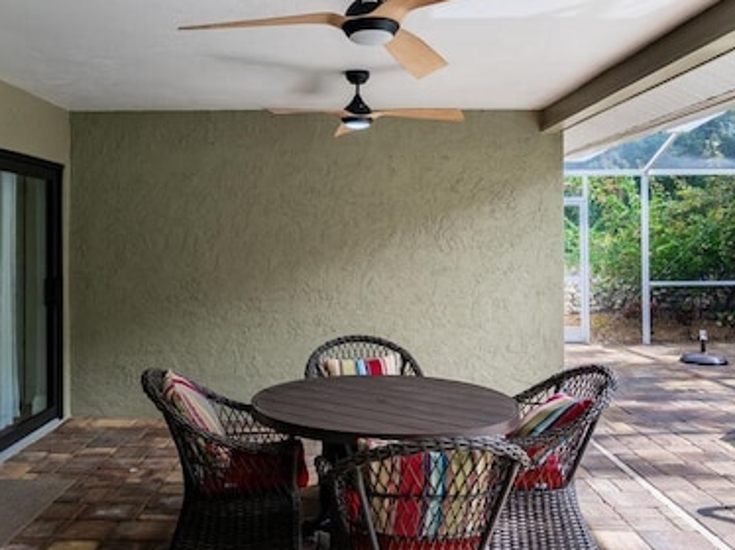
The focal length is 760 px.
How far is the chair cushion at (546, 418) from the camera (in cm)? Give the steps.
Edges: (510, 435), (590, 398)
Real size ≈ 35.1 cm
Apparent size = √((590 − 510)² + (435 − 398)²) = 88 px
Distance from the camera = focal length × real size / apparent size = 760 × 35.1 / 88 = 303.1 cm
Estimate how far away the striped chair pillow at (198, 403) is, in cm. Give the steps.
Edges: (165, 375), (225, 435)
Real size ≈ 34.9 cm
Apparent size = √((225 − 165)² + (435 − 375)²) = 85 px
Distance from the camera = focal length × real size / apparent size = 760 × 34.9 / 85 = 312.0 cm
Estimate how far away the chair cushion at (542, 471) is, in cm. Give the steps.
Edges: (515, 481), (564, 481)
Real size ≈ 19.7 cm
Apparent size = 564 − 515 = 49 px
Distance from the camera = focal length × real size / apparent size = 760 × 19.7 / 49 = 305.6 cm
